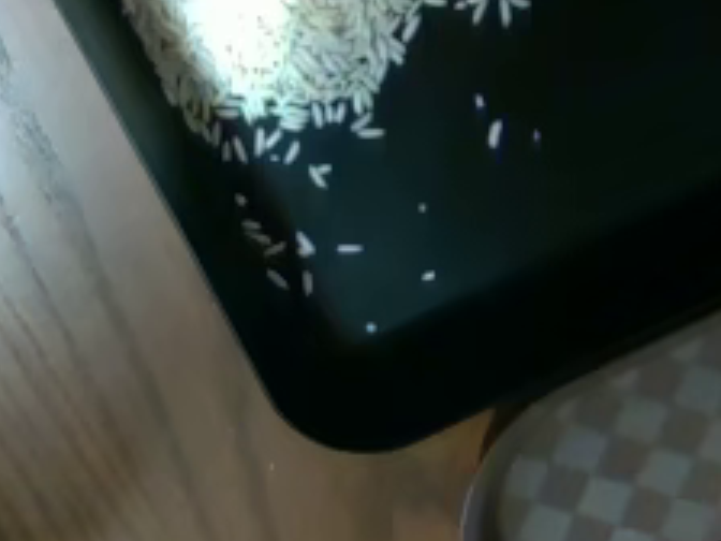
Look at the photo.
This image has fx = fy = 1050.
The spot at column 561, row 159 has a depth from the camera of 26.8 cm.
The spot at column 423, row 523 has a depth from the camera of 29.7 cm.
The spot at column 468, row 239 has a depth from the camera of 27.1 cm.
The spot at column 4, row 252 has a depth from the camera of 25.4 cm.
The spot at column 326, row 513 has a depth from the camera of 29.1 cm.
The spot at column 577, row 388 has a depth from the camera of 29.0 cm.
